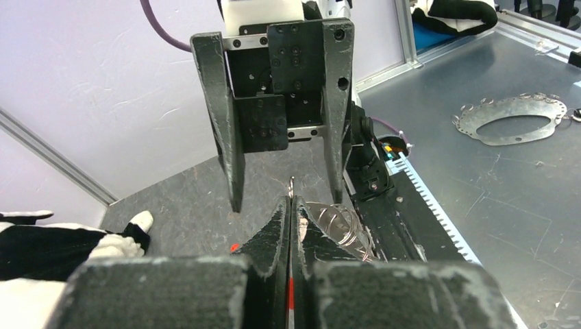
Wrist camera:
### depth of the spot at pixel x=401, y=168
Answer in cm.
Roughly 57.4 centimeters from the viewpoint.

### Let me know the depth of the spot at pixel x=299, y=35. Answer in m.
About 0.202 meters from the camera.

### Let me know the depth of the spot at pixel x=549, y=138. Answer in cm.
The depth is 49.7 centimeters.

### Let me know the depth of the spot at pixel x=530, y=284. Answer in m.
I'd estimate 0.370 meters.

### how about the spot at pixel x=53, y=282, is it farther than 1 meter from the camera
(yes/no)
no

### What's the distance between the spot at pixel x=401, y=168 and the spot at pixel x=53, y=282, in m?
It's about 0.652 meters.

